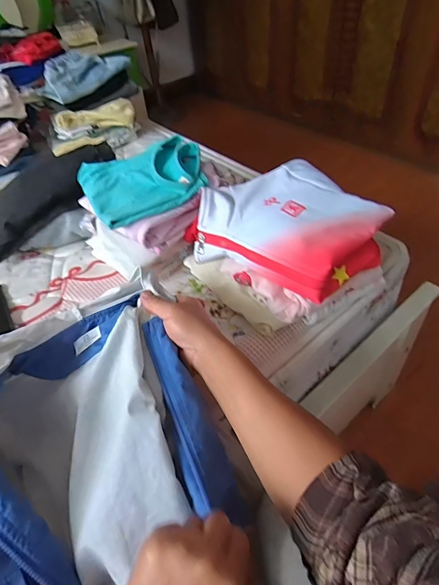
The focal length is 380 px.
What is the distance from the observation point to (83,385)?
0.42m

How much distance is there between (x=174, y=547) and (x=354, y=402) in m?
0.89

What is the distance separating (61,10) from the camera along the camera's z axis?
6.145ft

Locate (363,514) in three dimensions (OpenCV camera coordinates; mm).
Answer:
(115, 176, 314)

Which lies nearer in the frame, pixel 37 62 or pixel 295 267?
pixel 295 267

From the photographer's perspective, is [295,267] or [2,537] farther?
[295,267]

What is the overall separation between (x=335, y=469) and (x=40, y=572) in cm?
27.4

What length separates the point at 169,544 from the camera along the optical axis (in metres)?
0.29

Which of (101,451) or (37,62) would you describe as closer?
(101,451)

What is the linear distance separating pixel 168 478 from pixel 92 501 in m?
0.08

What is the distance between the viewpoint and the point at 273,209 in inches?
21.33

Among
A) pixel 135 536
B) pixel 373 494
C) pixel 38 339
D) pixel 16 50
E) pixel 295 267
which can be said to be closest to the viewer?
pixel 373 494

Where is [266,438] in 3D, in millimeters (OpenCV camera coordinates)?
(48, 146, 392)

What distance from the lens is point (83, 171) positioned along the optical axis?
0.64m

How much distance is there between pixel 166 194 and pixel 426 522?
1.637 ft

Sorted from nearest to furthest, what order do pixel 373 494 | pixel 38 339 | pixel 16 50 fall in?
pixel 373 494 → pixel 38 339 → pixel 16 50

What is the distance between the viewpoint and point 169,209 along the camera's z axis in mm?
580

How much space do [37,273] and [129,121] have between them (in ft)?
1.75

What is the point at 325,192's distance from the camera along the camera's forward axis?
0.57 metres

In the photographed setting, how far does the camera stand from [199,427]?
409 mm

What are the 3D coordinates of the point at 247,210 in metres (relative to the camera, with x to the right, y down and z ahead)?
(0.041, -0.121, 0.550)

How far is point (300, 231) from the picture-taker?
20.44 inches

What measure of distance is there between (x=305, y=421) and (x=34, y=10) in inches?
87.97
